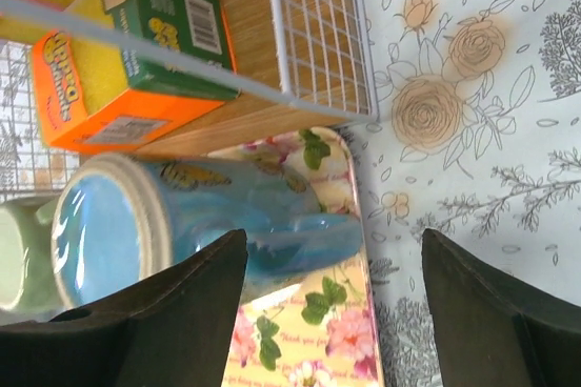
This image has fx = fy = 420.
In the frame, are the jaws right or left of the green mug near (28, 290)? Right.
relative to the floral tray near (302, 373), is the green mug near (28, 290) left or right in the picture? Left.
